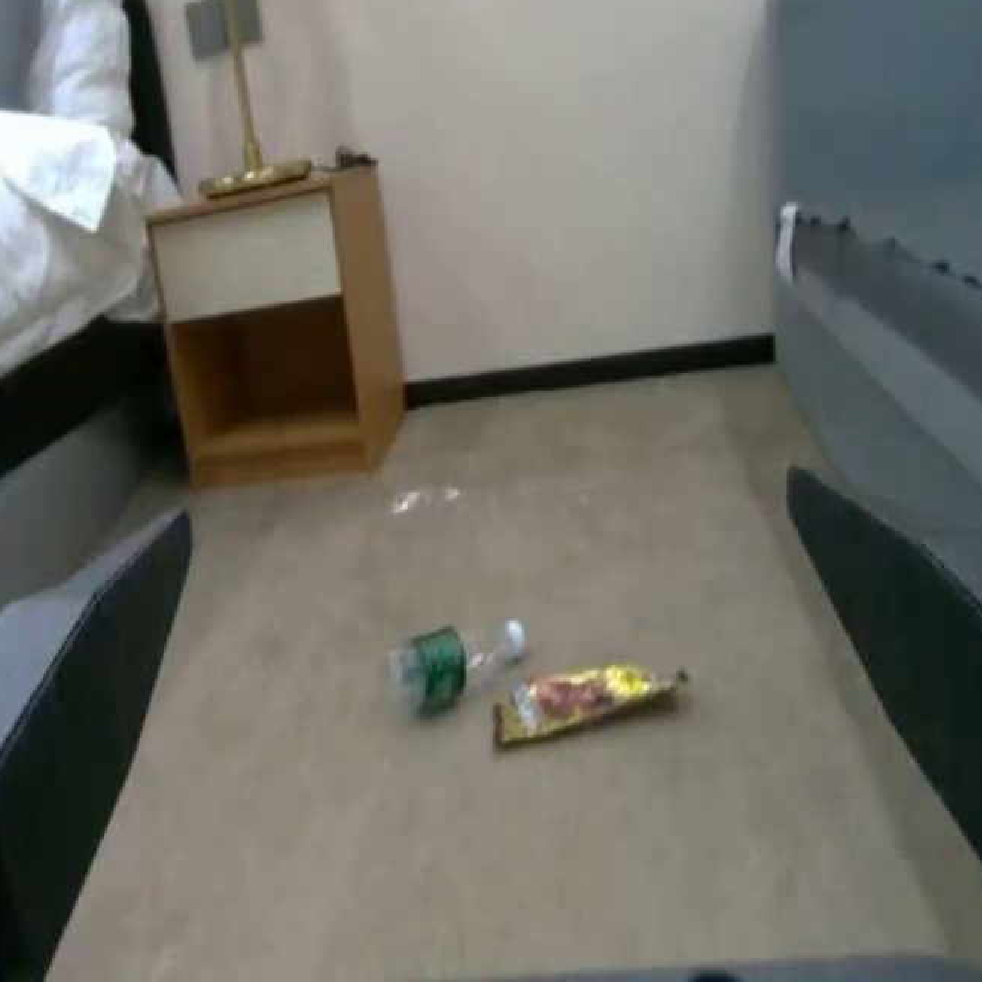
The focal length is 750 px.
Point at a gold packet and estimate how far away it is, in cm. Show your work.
Location: (551, 705)
Edge pixels: (495, 718), (687, 680)
Size in the image = √((687 - 495)² + (718 - 680)²) = 196 px
Actual size ≈ 21.0 cm
Distance = focal length × actual size / size in the image = 750 × 21.0 / 196 = 80.4 cm
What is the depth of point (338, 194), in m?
1.41
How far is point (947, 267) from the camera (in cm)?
70.5
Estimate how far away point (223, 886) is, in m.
0.70
